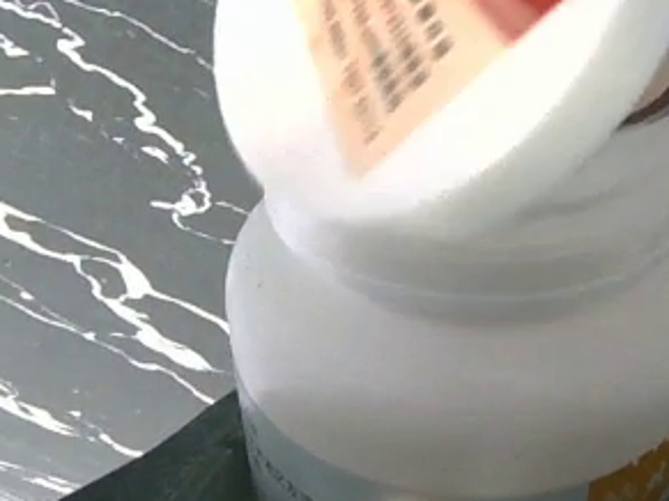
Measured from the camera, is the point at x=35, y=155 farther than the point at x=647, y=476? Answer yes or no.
yes
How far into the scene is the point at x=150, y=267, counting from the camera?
about 22.5 cm
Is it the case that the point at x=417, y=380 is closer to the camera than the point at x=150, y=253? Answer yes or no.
yes
